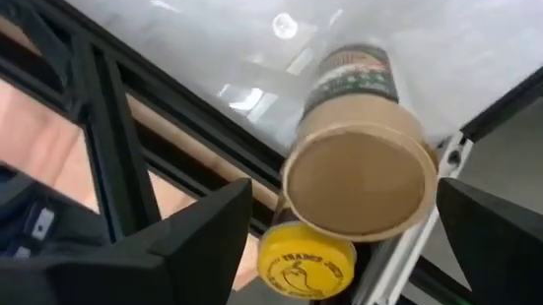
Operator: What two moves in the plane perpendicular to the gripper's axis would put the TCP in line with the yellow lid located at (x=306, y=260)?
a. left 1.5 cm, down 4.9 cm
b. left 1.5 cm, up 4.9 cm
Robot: a. left 1.5 cm, down 4.9 cm
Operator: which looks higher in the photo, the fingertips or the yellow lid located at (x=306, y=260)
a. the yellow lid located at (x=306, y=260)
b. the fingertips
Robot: b. the fingertips
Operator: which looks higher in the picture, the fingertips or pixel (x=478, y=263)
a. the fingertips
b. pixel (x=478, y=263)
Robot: a. the fingertips
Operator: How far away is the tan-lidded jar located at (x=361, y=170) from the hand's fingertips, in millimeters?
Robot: 16 mm
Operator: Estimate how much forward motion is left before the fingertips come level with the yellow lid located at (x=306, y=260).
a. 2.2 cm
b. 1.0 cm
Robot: a. 2.2 cm
